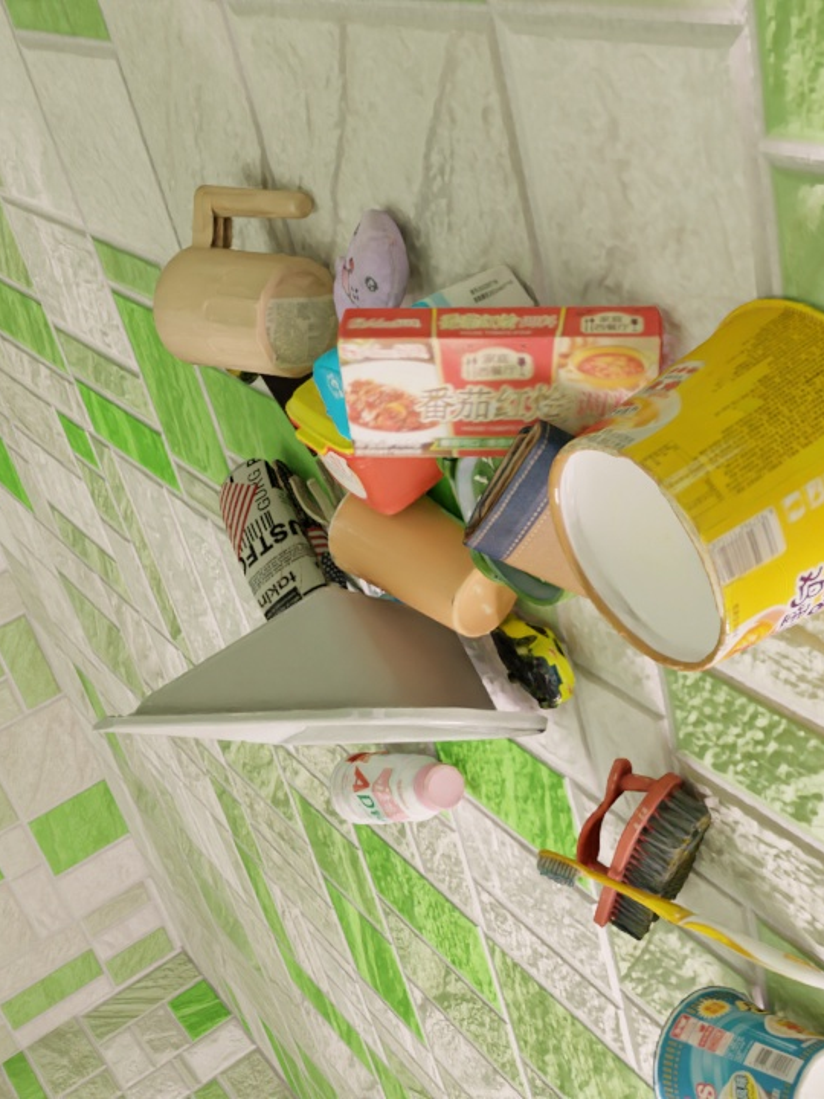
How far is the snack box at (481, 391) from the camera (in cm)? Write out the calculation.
Edge pixels: (341, 377), (659, 373)
True size across the line of sight ≈ 15.5 cm
Size in the image = sqrt((659 - 341)^2 + (377 - 373)^2) = 318 px
Focal length ≈ 1400 px
Distance from the camera = focal length * true size / size in the image = 1400 * 15.5 / 318 = 68.2 cm
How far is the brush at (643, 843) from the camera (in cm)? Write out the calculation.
Edge pixels: (669, 772), (601, 926)
True size across the line of sight ≈ 10.6 cm
Size in the image = sqrt((669 - 601)^2 + (926 - 772)^2) = 168 px
Distance from the camera = focal length * true size / size in the image = 1400 * 10.6 / 168 = 88.3 cm
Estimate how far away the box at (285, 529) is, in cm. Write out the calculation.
Edge pixels: (240, 462), (306, 597)
True size across the line of sight ≈ 12.3 cm
Size in the image = sqrt((306 - 240)^2 + (597 - 462)^2) = 150 px
Distance from the camera = focal length * true size / size in the image = 1400 * 12.3 / 150 = 114.8 cm
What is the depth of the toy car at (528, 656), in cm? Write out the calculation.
Edge pixels: (500, 624), (572, 696)
True size across the line of sight ≈ 6.7 cm
Size in the image = sqrt((572 - 500)^2 + (696 - 624)^2) = 102 px
Distance from the camera = focal length * true size / size in the image = 1400 * 6.7 / 102 = 92.0 cm
